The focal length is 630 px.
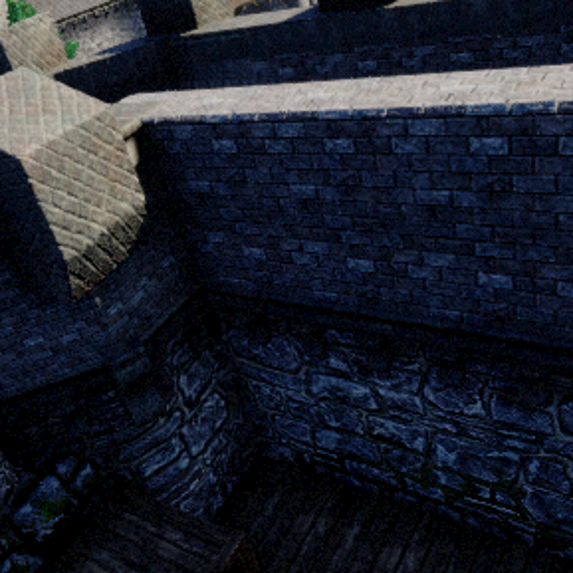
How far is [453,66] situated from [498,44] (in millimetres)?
716

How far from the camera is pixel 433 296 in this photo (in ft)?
23.7

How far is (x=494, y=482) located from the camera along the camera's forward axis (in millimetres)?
9305

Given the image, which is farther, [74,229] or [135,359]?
[135,359]

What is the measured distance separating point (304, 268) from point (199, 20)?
653 cm

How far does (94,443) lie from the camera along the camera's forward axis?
931 centimetres

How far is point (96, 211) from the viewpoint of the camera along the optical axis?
22.2 feet

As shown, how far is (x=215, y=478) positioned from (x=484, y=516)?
14.5 feet

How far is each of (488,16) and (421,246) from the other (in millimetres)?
4206

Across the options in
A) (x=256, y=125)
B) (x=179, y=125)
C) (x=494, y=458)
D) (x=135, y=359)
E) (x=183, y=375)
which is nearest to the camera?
(x=256, y=125)

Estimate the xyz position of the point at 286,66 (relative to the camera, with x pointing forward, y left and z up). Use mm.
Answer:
(11061, 35, 3858)

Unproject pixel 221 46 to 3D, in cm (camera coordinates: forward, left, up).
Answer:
(1149, 123, 441)

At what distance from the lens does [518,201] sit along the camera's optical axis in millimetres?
6080

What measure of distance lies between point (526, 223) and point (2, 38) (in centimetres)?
972

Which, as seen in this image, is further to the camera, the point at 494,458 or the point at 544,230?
the point at 494,458

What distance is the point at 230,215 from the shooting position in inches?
317

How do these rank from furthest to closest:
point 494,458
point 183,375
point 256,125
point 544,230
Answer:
point 183,375 → point 494,458 → point 256,125 → point 544,230

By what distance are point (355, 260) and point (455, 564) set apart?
525cm

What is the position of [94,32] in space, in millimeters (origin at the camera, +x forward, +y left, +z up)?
(48639, 15263, 20049)

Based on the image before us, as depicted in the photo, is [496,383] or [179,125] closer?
[179,125]

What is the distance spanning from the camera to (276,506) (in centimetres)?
1118

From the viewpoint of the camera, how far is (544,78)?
19.5 feet

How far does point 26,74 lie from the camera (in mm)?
6972
